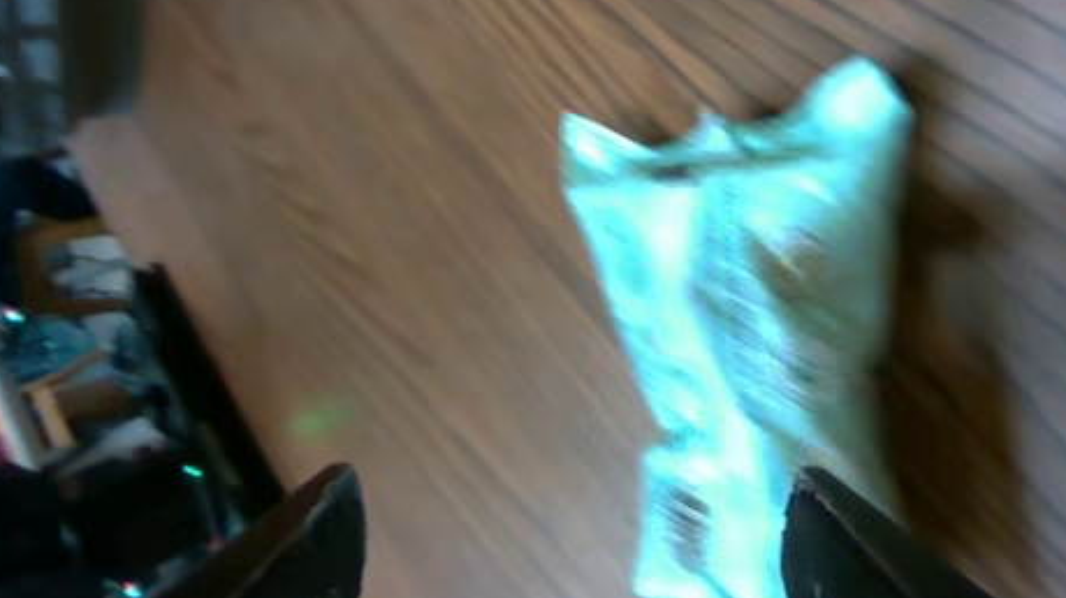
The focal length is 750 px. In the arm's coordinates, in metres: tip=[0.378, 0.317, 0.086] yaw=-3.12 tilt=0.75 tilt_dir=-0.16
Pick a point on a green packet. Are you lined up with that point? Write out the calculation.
Green packet: at (733, 219)
Spot straight below the gripper: (789, 353)
Gap right in the picture ≈ -0.015 m
Gap up in the picture ≈ 0.022 m
Picture right, in the arm's axes = (cos(yaw), sin(yaw)) = (cos(-3.12), sin(-3.12)) = (-1.000, -0.022)
Picture up, in the arm's axes = (-sin(yaw), cos(yaw)) = (0.022, -1.000)
Move = gap right · picture right + gap up · picture up = -0.015 · (-1.000, -0.022) + 0.022 · (0.022, -1.000) = (0.015, -0.022) m
New position = tip + move = (0.378, 0.317) + (0.015, -0.022) = (0.393, 0.295) m
Distance to move = √(0.015² + (-0.022)²) = 0.027 m
Lined up (within 0.02 m)? 0.027 ≥ 0.02, so no
